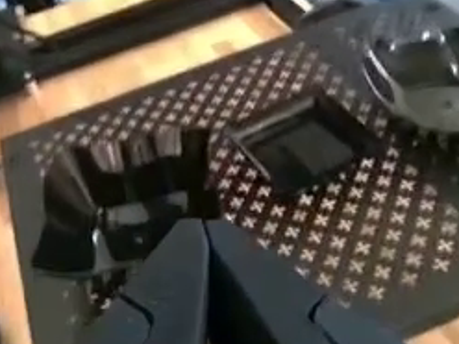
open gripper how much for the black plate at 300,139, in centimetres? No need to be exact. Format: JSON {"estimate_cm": 6}
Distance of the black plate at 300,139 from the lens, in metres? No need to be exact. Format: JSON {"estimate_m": 0.34}
